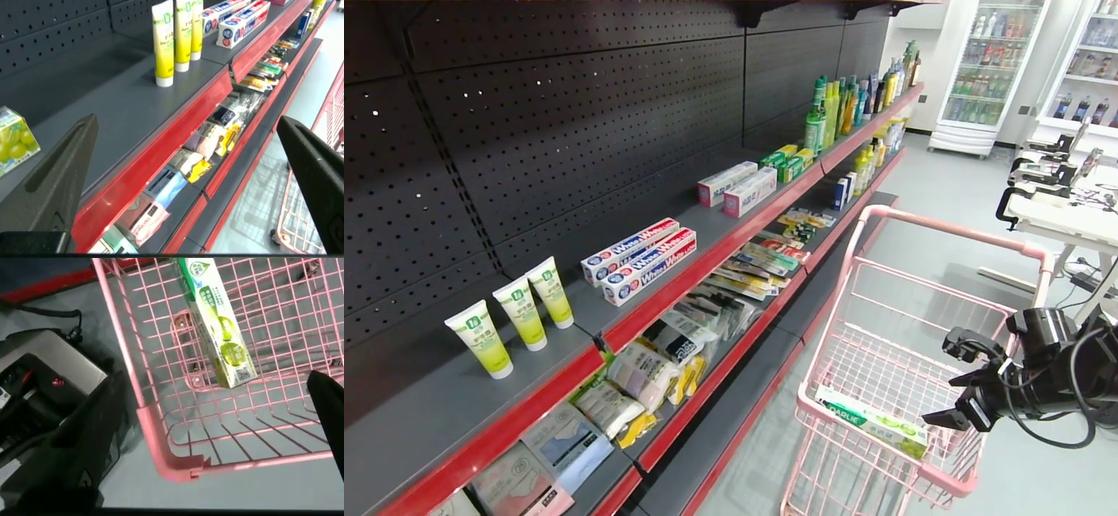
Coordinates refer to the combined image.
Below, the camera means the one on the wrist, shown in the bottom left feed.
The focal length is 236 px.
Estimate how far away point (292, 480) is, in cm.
98.8
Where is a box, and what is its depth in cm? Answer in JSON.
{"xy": [215, 322], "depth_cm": 31.1}
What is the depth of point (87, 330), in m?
0.986
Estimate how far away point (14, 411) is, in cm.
80.5
